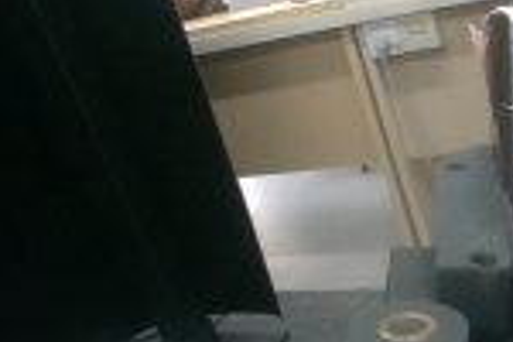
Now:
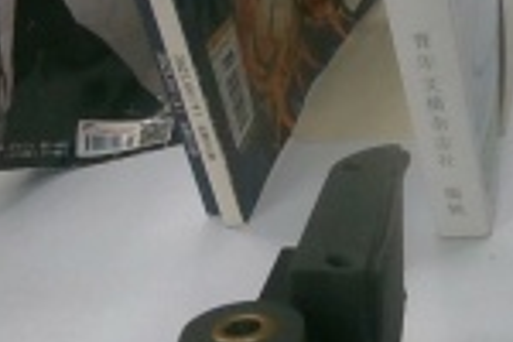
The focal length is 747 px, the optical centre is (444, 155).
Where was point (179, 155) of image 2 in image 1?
out of view
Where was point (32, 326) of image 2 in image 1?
out of view
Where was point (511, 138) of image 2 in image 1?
out of view
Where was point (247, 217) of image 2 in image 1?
out of view
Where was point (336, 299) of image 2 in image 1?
on the gripper
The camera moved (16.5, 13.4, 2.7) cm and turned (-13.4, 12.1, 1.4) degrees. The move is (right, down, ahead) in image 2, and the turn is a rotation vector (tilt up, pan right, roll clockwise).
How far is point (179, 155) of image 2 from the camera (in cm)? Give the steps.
In image 1: out of view, so can't triangulate
Depth: about 29.6 cm
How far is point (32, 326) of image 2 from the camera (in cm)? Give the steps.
In image 1: out of view, so can't triangulate
Depth: about 23.3 cm
